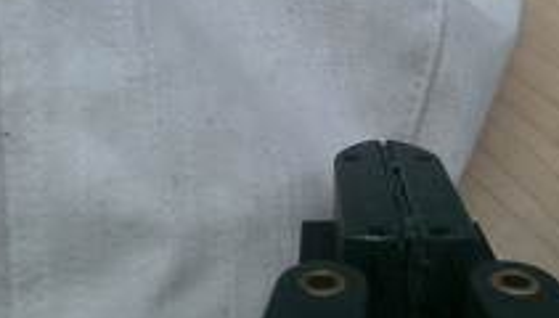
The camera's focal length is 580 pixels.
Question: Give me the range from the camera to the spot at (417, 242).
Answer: about 77 millimeters

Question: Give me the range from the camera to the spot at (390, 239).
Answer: about 78 millimeters

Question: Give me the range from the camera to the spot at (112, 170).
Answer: about 101 millimeters

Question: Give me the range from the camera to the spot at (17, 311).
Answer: about 98 millimeters

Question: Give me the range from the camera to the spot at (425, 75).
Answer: about 140 millimeters

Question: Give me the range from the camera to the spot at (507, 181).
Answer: about 149 millimeters

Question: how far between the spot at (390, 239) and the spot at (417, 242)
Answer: about 4 millimeters

